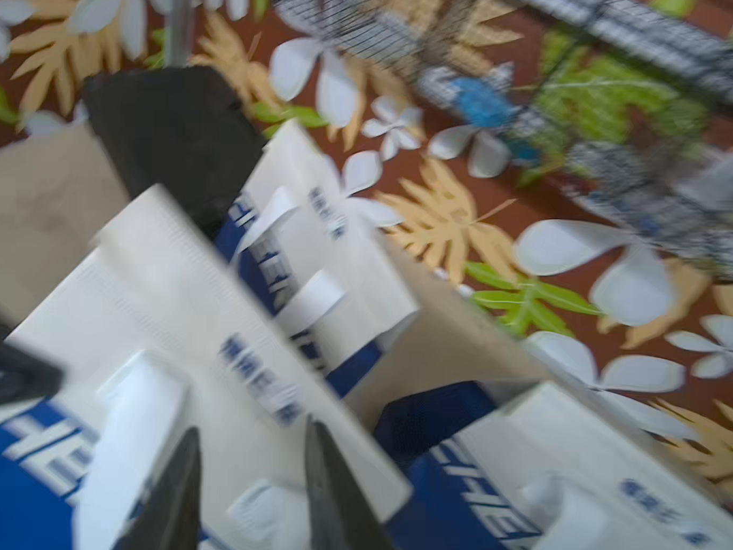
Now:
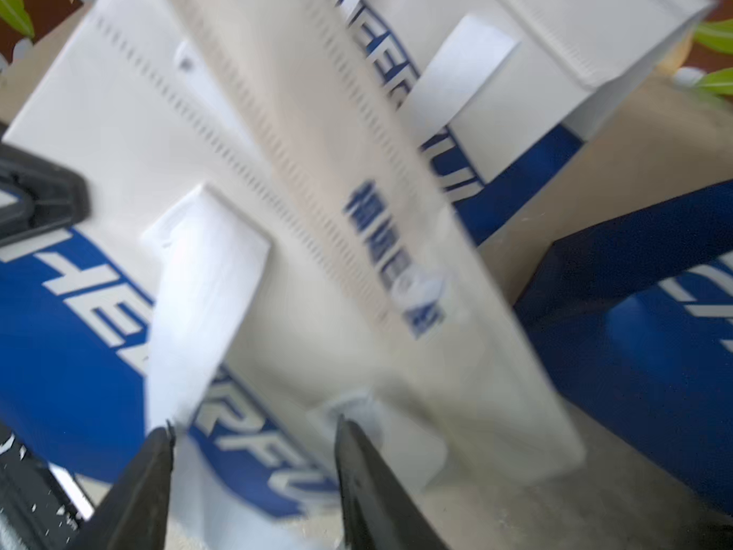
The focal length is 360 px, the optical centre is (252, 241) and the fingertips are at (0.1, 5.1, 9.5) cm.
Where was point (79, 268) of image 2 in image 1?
[43, 427]
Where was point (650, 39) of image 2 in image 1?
[401, 315]
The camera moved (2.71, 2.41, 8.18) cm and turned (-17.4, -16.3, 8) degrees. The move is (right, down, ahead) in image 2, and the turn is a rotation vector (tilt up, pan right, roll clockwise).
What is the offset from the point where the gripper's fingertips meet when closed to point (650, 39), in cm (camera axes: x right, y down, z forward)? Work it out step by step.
Match in image 1: (401, 315)
Lens distortion: small, but non-square pixels can throw off triangulation
Depth ~ 12.0 cm
Right of the camera ~ 13.3 cm
Down from the camera ~ -6.3 cm
Offset = (right, down, depth) - fingertips = (13.3, -6.3, 12.0) - (0.1, 5.1, 9.5) = (13.2, -11.4, 2.5) cm
Between the fingers? no
